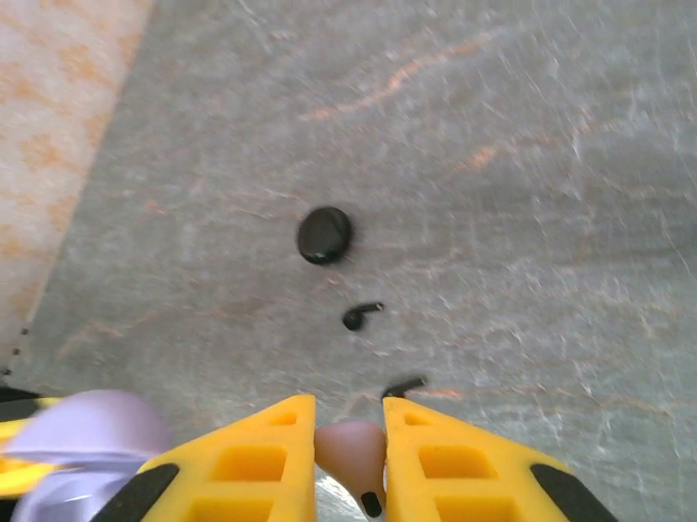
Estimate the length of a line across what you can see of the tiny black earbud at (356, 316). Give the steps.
Physical span ≈ 2.7 cm
Opposite edges: (345, 326), (373, 303)
Apparent span = sqrt((373 - 345)^2 + (326 - 303)^2) = 36 px
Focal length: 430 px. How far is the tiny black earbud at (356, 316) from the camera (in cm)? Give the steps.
Depth = focal length * physical span / apparent span = 430 * 2.7 / 36 = 32.2 cm
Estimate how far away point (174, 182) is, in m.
0.486
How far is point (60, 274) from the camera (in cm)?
56.2
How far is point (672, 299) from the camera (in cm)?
23.4
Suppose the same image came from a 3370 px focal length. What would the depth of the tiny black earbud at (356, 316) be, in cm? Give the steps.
Depth = focal length * physical span / apparent span = 3370 * 2.7 / 36 = 252.8 cm
